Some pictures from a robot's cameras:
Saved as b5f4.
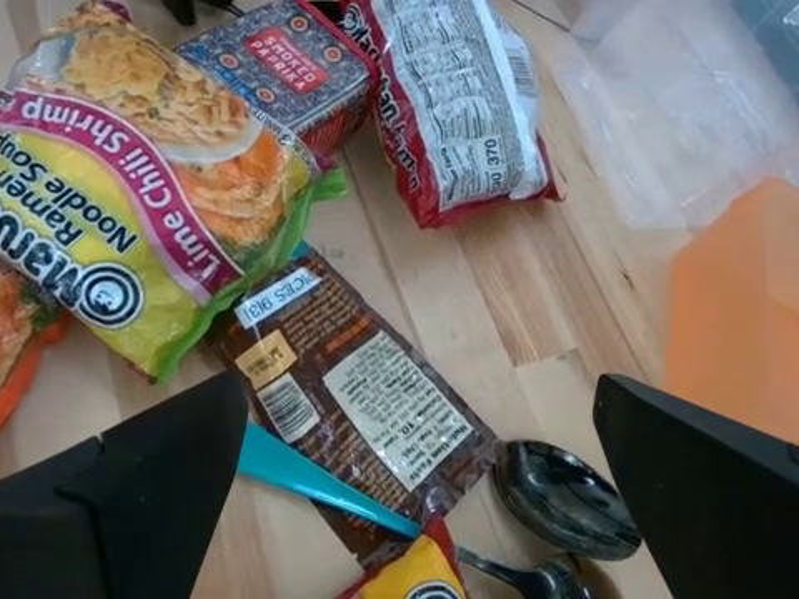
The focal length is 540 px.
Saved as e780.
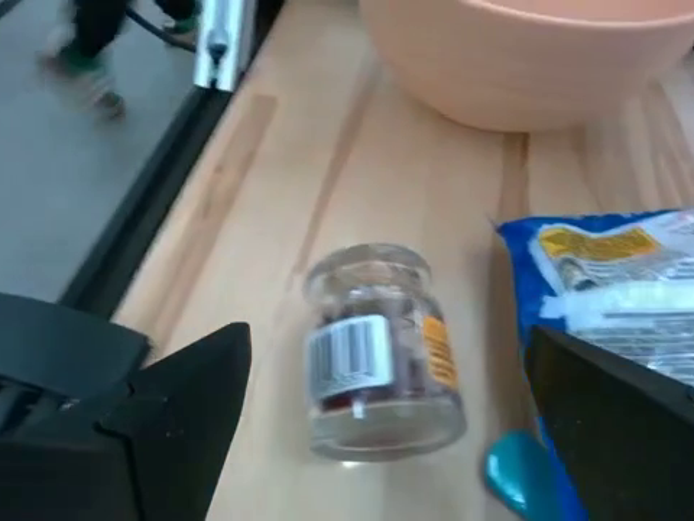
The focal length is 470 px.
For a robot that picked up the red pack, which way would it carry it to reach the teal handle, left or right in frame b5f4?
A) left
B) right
A) left

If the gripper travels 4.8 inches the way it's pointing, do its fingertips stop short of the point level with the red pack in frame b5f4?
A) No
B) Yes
B) Yes

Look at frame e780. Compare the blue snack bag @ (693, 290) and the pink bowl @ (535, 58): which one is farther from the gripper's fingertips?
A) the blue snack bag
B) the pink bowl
B) the pink bowl

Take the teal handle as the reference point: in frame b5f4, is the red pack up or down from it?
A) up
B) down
A) up

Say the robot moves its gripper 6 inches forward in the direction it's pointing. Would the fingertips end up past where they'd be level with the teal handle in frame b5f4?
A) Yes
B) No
A) Yes

